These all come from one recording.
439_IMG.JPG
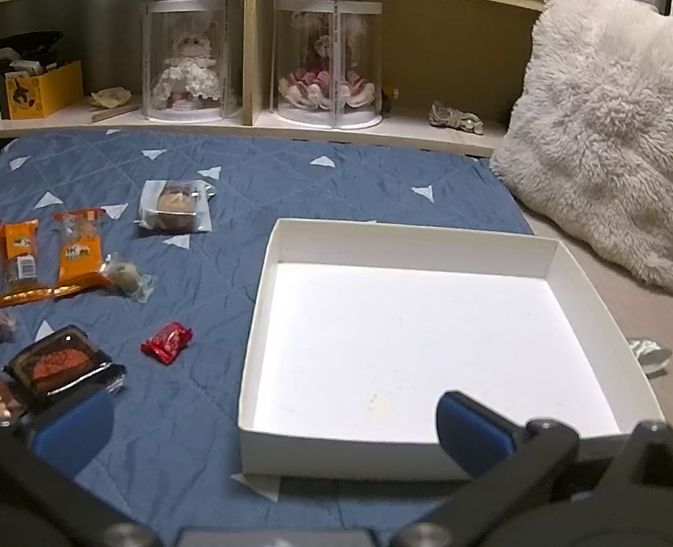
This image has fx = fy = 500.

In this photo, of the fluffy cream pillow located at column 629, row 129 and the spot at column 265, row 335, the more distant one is the fluffy cream pillow located at column 629, row 129.
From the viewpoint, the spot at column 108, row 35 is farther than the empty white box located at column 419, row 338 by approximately 51 cm.
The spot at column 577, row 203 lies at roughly 63 cm from the camera.
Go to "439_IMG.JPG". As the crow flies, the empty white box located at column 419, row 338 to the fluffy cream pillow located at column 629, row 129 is 41 cm.
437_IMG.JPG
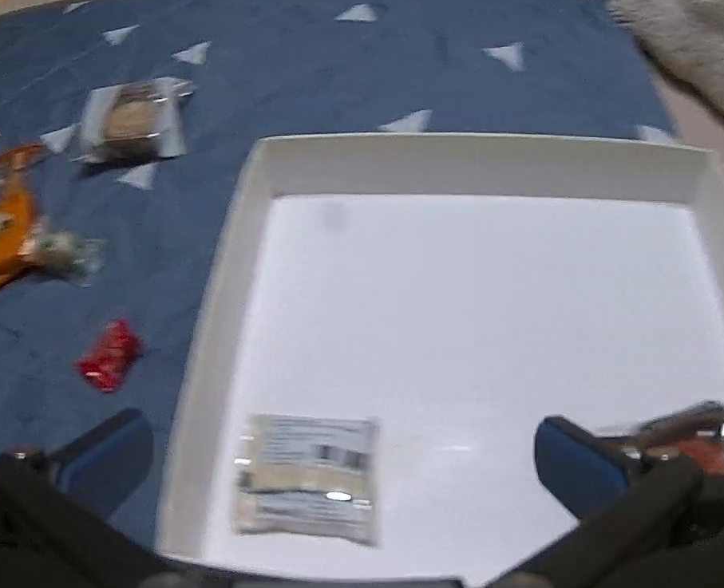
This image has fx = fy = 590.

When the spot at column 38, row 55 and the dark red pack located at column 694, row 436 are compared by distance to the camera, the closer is the dark red pack located at column 694, row 436.
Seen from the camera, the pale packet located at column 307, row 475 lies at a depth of 29 cm.
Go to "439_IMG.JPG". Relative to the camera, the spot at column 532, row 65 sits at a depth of 70 cm.
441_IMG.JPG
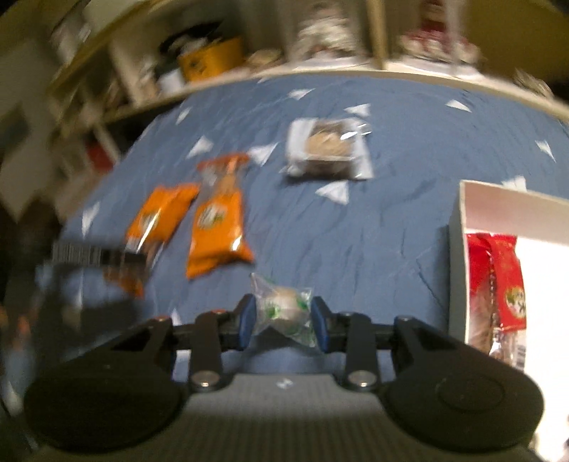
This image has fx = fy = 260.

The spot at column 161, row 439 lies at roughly 4 cm from the camera.
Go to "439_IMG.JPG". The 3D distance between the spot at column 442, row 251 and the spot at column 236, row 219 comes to 24 cm.
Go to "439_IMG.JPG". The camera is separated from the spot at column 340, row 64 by 77 cm.
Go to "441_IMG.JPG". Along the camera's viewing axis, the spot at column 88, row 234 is 28 cm out.
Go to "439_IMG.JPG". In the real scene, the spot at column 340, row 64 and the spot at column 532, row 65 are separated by 31 cm, point to point.
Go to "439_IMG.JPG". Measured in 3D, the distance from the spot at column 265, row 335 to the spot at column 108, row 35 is 92 cm.
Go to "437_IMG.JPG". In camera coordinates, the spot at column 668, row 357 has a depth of 33 cm.
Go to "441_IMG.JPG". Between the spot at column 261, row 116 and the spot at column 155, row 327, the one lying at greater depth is the spot at column 261, row 116.
